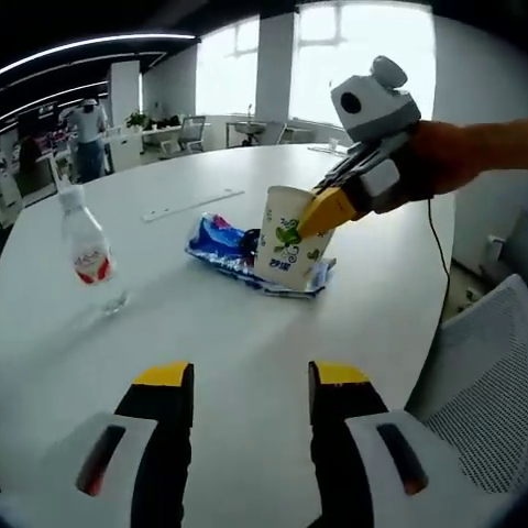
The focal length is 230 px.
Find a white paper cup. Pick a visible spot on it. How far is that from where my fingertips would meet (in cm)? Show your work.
Where the fingertips would meet: pixel (247, 352), depth ≈ 12.4 cm
White paper cup: pixel (285, 259), depth ≈ 18.9 cm
Ahead = object depth − fingertip depth = 18.9 − 12.4 = 6.5 cm
Right of the fingertips ≈ 3.0 cm
Down from the fingertips ≈ -5.4 cm
Distance = √(ahead² + right² + down²) = √(6.5² + 3.0² + (-5.4)²) = 9.0 cm
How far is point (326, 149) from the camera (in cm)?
150.6
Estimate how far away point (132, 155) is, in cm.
254.1
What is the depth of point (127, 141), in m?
2.398
